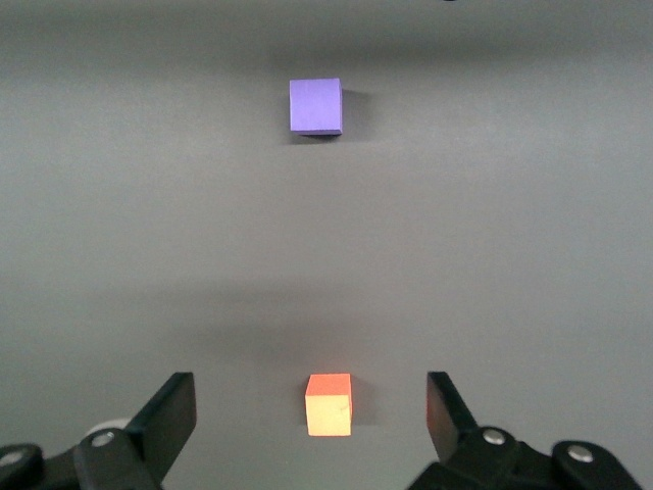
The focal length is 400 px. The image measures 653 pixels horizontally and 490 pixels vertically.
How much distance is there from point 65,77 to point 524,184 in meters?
0.663

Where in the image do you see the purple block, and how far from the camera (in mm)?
(316, 104), 483 mm

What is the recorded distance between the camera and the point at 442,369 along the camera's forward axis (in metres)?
0.585

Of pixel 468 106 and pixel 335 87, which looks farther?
pixel 468 106

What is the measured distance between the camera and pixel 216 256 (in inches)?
23.02

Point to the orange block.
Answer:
(328,404)

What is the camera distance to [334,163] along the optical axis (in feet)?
1.803

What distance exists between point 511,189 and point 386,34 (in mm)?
267

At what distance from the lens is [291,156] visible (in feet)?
1.813

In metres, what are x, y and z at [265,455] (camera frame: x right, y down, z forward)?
(-0.102, 0.337, 0.632)

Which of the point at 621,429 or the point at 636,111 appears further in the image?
the point at 621,429

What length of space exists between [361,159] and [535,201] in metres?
0.244

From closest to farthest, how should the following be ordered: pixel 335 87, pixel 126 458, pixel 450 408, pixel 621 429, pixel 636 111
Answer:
1. pixel 126 458
2. pixel 450 408
3. pixel 335 87
4. pixel 636 111
5. pixel 621 429

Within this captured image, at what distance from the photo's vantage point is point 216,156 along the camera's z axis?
561 mm

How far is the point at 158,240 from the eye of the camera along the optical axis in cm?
58.8

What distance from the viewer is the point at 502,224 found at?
0.544m

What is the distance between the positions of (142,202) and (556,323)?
62.6 cm

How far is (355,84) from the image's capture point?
1.740 feet

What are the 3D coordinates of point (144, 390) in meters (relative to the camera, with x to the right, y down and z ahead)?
(-0.297, 0.231, 0.631)
